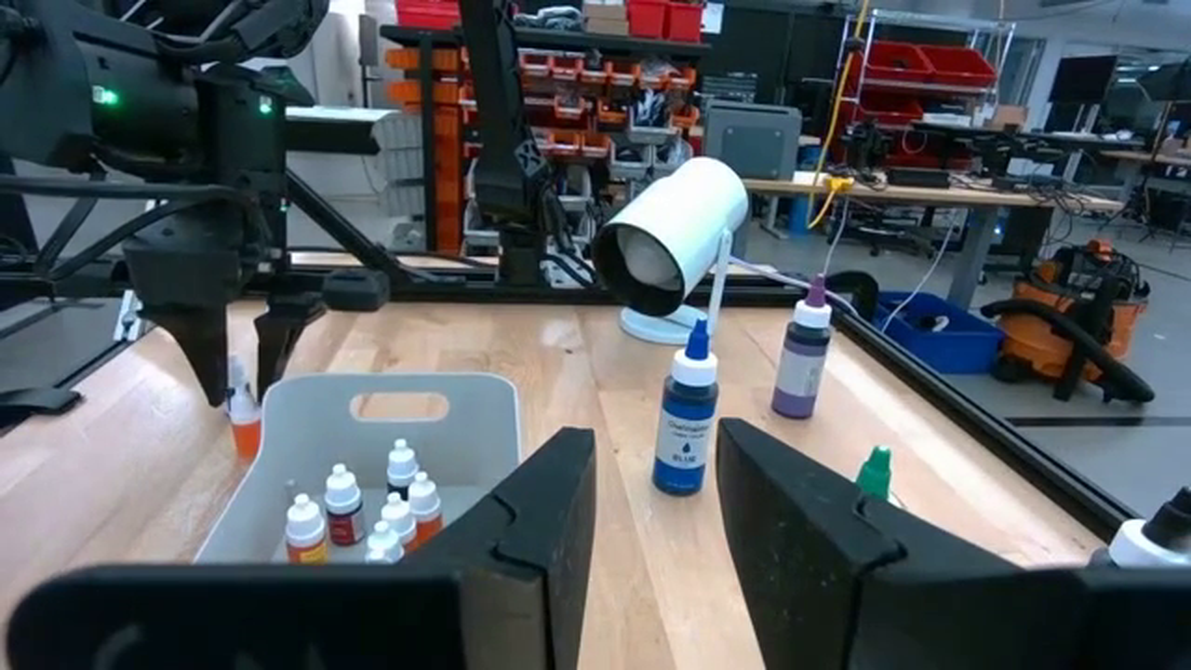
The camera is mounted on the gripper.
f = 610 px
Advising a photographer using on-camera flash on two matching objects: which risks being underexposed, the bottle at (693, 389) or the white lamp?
the white lamp
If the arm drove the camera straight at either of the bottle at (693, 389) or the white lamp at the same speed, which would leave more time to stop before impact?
the white lamp
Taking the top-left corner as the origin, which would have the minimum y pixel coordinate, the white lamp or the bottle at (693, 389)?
the white lamp
